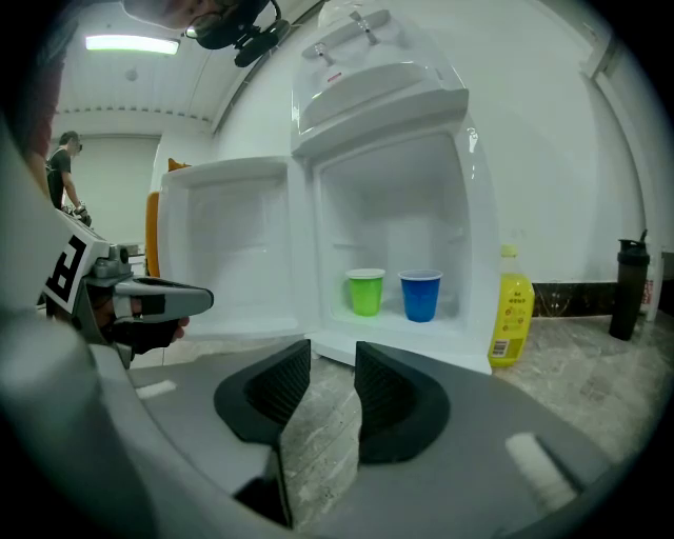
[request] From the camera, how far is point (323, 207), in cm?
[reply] 27.4
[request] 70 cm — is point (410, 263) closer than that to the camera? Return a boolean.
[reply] True
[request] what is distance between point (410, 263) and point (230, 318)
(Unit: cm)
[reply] 39.2
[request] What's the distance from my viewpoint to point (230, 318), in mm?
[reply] 272
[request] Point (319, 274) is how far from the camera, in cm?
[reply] 28.1
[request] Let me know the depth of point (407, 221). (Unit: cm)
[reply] 33.0
